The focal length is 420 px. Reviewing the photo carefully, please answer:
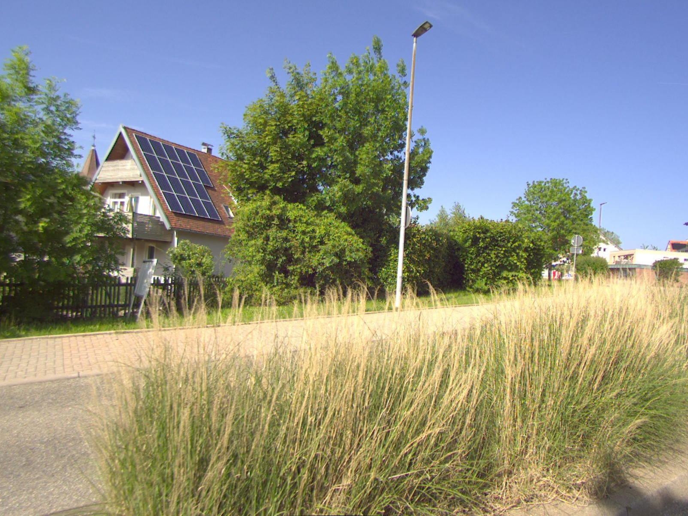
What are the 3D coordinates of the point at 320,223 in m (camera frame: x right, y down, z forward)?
(-0.68, -0.99, 12.55)

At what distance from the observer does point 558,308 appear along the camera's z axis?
285cm

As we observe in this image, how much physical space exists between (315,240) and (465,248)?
7.55 metres

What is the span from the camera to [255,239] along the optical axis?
1160 cm

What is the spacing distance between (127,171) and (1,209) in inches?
844

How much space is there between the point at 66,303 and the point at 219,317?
3836mm

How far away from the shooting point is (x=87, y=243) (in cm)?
779

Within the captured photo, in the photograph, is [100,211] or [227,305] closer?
[100,211]

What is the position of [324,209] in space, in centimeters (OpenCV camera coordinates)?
(-63, -154, 1391)

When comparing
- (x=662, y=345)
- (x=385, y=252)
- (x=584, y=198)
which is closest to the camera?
(x=662, y=345)

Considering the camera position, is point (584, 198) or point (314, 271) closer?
point (314, 271)

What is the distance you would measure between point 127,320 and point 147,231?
1861 centimetres

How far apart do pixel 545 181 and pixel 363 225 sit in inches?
1593

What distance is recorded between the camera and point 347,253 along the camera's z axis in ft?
39.7

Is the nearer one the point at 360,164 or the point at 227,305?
the point at 227,305

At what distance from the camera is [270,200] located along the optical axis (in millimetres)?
12482

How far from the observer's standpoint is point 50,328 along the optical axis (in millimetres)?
7134

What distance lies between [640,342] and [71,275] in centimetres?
1021

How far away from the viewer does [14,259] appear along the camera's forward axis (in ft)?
26.0

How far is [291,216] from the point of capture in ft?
40.7

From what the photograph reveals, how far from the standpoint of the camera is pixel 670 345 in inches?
138

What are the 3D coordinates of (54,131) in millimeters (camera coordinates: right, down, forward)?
(-5797, -2427, 8431)

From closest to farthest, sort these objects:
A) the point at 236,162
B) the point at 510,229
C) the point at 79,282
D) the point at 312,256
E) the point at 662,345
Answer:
1. the point at 662,345
2. the point at 79,282
3. the point at 312,256
4. the point at 236,162
5. the point at 510,229
